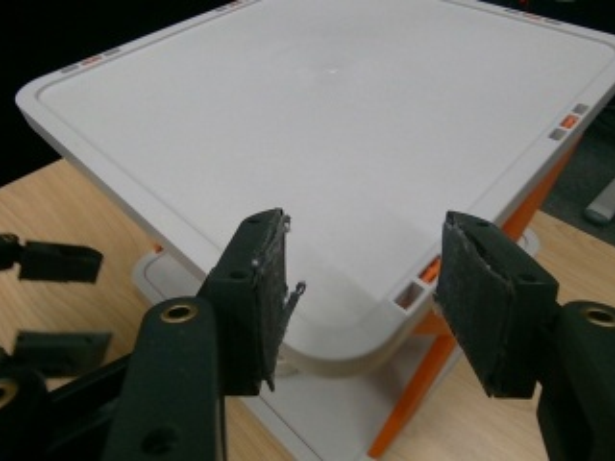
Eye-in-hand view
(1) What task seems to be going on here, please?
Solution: The gripper seems to be getting ready to grasp the corner of the pale tabletop.
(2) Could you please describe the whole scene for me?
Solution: A pale, square-topped piece of furniture with rounded corners and orange legs stands on a wood-look surface, with another pale panel lower down. Two dark gripper fingers with worn inner pads reach in from the bottom of the view, on either side of the nearest corner. The background is mostly dark.
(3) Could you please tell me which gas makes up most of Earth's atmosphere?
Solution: Nitrogen.
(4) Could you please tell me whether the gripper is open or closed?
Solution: It is open.
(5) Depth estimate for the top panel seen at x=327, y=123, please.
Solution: Approx. 0.192 m
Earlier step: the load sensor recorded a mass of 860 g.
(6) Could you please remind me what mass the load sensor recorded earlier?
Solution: The load sensor recorded a mass of 860 g.
